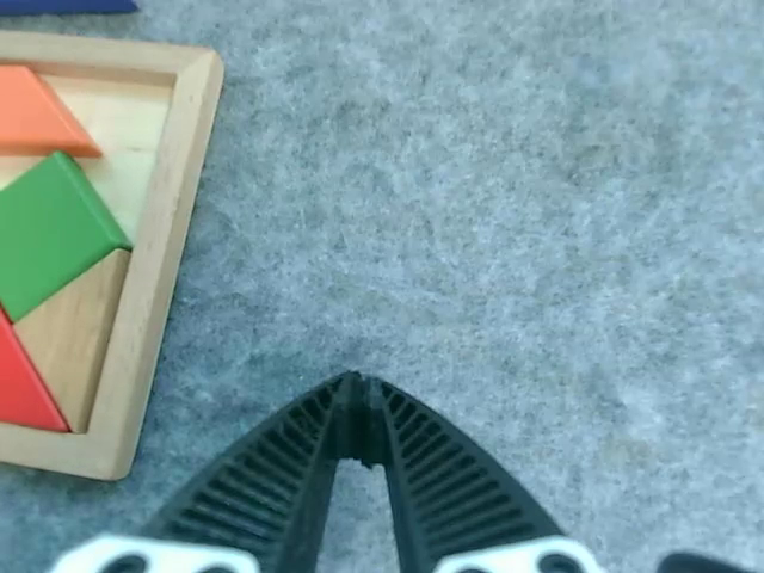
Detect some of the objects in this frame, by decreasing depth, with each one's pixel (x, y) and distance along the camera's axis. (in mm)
- wooden puzzle tray: [98, 184]; 156 mm
- orange wooden block: [34, 121]; 154 mm
- green wooden block: [54, 225]; 144 mm
- natural wood triangle block: [66, 338]; 140 mm
- red wooden block: [25, 400]; 137 mm

